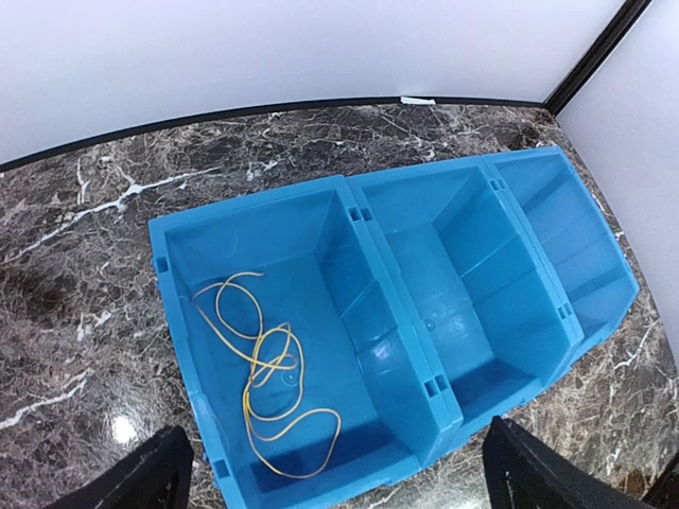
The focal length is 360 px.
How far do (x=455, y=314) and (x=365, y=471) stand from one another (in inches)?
7.68

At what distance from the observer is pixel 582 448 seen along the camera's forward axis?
0.337 metres

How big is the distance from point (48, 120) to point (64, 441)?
377mm

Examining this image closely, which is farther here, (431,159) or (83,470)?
(431,159)

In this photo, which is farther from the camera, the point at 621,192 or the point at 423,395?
the point at 621,192

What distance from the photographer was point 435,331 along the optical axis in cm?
36.4

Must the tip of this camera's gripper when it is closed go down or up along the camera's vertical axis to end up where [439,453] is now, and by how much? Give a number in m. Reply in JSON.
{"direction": "down", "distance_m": 0.097}

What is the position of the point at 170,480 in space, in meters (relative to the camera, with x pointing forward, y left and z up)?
(0.075, 0.041, -0.058)

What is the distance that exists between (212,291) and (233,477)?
185 millimetres

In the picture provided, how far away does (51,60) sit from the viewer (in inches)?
11.04

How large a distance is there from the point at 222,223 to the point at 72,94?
29.9cm

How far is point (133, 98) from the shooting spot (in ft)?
1.252

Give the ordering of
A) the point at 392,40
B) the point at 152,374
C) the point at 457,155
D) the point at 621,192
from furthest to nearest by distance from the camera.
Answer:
the point at 621,192 > the point at 457,155 > the point at 392,40 > the point at 152,374

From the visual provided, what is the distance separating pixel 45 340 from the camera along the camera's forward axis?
0.911 ft

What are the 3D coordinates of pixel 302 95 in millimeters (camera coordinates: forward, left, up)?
(488, 40, 230)

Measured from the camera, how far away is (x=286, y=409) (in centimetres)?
30.1

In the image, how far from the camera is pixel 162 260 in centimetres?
22.7

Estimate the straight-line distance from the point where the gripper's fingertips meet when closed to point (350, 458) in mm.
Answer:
237

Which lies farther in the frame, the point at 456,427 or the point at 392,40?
the point at 392,40

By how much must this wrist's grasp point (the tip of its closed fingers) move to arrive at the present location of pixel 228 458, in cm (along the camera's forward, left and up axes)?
(9.6, 6.3, -6.6)

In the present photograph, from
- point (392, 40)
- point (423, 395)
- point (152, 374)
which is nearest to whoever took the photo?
point (423, 395)

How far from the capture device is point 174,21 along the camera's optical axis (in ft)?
1.028

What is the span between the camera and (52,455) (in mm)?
235

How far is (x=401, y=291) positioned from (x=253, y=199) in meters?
0.124

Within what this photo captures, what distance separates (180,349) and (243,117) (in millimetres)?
332

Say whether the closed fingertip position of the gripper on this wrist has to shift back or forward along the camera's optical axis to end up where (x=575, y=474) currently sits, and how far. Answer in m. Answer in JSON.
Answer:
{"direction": "back", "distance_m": 0.036}

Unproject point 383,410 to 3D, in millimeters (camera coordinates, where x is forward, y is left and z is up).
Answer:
(297, -46, -135)
